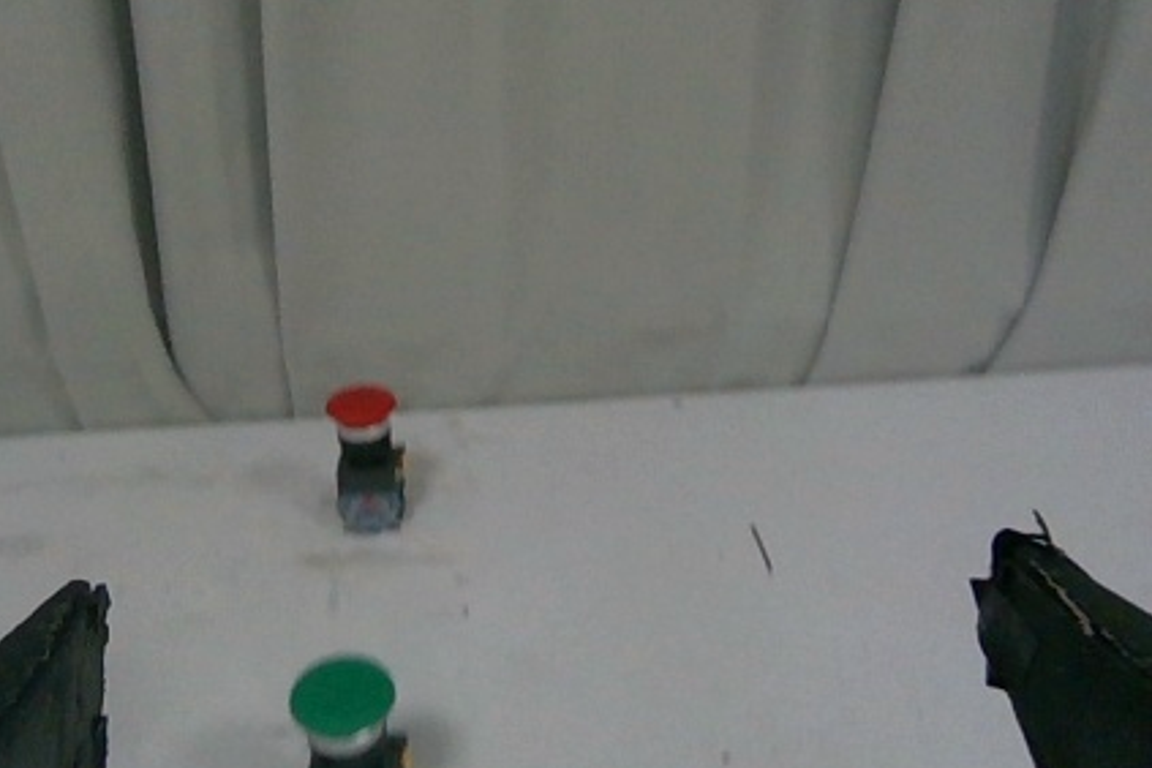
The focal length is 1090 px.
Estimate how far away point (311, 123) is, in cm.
59.0
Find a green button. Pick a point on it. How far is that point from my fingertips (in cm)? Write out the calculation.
Where the fingertips would meet: at (501, 586), depth ≈ 10.0 cm
Green button: at (344, 695), depth ≈ 38.1 cm
Forward = object depth − fingertip depth = 38.1 − 10.0 = 28.1 cm
Right of the fingertips ≈ -3.3 cm
Down from the fingertips ≈ 10.2 cm
Straight-line distance = √(forward² + right² + down²) = √(28.1² + (-3.3)² + 10.2²) = 30.1 cm
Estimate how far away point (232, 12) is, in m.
0.568
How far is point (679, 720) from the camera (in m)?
0.462
